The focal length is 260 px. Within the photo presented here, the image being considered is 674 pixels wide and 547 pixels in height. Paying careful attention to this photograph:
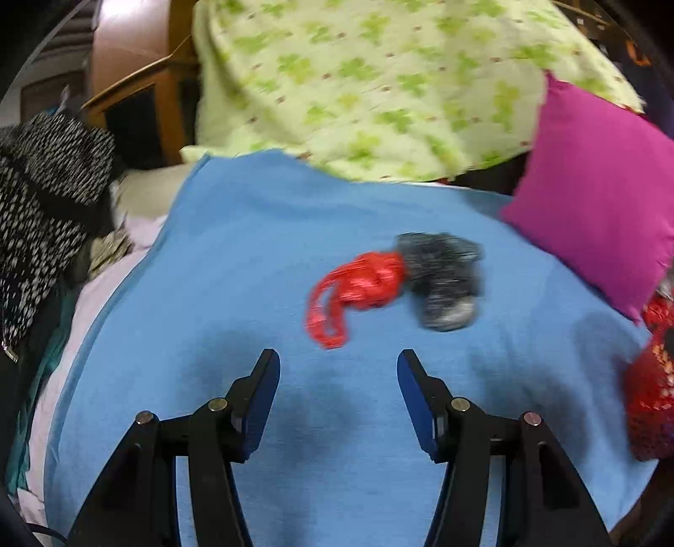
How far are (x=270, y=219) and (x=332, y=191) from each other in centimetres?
15.2

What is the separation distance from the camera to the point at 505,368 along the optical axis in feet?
0.66

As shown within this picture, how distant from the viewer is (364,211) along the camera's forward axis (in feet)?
1.44

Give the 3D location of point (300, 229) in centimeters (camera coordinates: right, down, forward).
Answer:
(-5.8, -9.4, 39.9)

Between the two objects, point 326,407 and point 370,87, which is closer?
point 326,407

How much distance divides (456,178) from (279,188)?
0.57 m

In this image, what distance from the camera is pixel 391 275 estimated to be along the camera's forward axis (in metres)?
0.25

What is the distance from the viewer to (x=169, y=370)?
21.0 cm

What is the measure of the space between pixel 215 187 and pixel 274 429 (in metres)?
0.46

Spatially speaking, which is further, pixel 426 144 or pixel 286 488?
pixel 426 144

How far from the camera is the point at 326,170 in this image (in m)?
0.61

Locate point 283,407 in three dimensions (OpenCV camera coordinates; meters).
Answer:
(-0.044, 0.098, 0.193)

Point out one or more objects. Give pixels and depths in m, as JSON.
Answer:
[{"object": "blue blanket", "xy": [252, 261], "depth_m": 0.339}, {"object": "crumpled grey bag", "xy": [442, 277], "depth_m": 0.239}, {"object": "red plastic bag", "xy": [357, 286], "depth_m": 0.249}]

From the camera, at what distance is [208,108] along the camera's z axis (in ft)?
2.18

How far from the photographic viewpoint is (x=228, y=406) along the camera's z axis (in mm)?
75

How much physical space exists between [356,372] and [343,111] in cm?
77.4

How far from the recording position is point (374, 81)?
635 mm

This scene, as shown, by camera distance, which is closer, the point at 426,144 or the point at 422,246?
the point at 422,246
